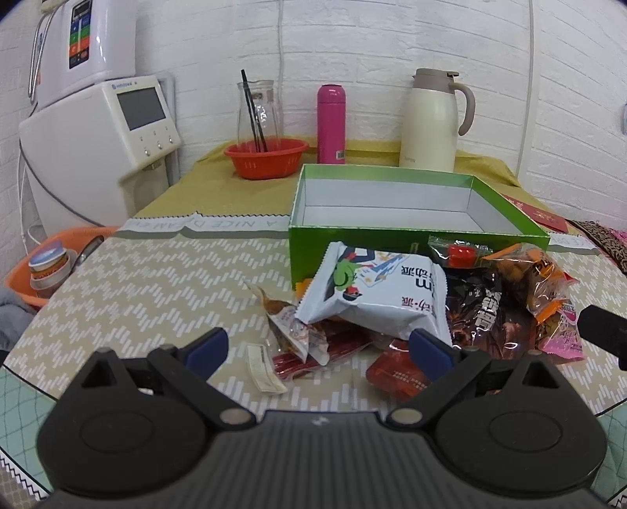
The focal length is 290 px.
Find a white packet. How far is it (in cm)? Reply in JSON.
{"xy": [395, 294], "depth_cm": 18.1}
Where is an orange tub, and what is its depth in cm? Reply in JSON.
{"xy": [75, 239], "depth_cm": 53.6}
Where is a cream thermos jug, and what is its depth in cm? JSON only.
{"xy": [430, 124], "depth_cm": 54.3}
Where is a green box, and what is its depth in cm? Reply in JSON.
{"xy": [373, 207], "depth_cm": 44.9}
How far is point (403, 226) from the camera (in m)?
0.399
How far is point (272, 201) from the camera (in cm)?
47.2
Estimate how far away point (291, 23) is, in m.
0.518
